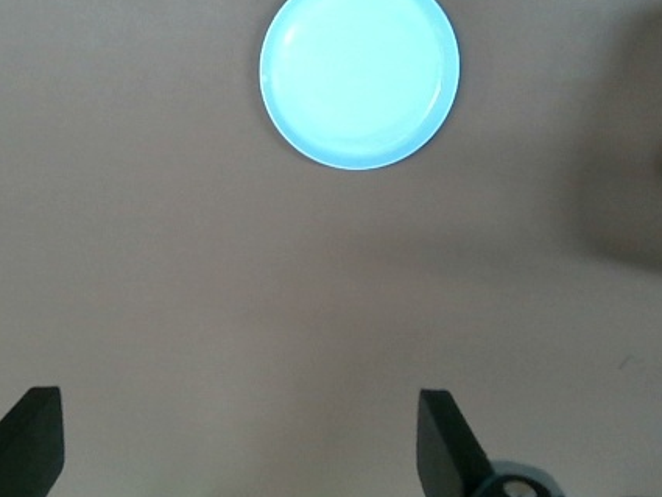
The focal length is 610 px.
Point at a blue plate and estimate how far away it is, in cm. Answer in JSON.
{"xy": [360, 52], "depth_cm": 57.4}
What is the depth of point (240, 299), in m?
0.643
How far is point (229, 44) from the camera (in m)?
0.587
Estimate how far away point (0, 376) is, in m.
0.684
